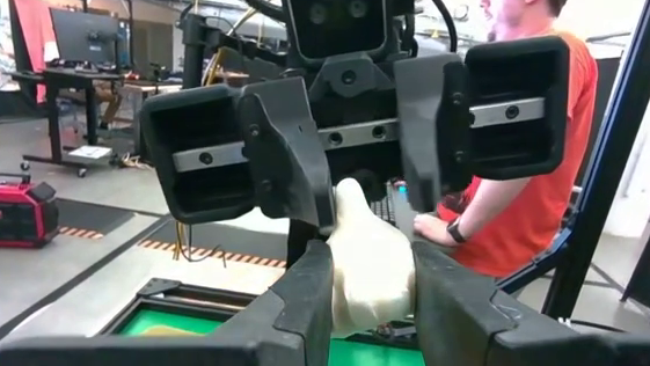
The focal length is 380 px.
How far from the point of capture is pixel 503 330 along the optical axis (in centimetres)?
5.7

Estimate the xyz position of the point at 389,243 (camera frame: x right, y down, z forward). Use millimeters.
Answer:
(18, 16, 100)

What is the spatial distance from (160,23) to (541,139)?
530.5cm

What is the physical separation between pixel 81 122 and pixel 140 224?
233.0cm

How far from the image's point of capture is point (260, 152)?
0.512 ft

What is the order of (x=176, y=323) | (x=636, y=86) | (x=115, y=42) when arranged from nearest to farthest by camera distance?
1. (x=636, y=86)
2. (x=176, y=323)
3. (x=115, y=42)

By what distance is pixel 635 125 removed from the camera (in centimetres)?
52.4

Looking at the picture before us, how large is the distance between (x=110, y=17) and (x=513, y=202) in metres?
4.575

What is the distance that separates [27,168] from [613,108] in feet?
14.998

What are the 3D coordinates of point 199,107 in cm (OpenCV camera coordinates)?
(-5.5, -3.3, 16.6)

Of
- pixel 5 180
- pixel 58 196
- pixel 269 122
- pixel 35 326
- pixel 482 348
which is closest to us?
pixel 482 348

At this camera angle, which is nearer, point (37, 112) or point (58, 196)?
point (58, 196)

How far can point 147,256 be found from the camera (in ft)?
8.044

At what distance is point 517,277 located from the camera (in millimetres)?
616

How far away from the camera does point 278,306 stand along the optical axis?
6.8 centimetres

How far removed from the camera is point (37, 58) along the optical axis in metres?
4.013

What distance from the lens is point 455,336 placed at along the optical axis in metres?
0.069

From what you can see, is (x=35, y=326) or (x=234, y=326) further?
(x=35, y=326)

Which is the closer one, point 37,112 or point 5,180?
point 5,180

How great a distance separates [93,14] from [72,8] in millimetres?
204

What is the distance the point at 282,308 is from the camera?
6.7 centimetres

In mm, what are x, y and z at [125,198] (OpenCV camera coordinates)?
(-1752, 140, 3346)
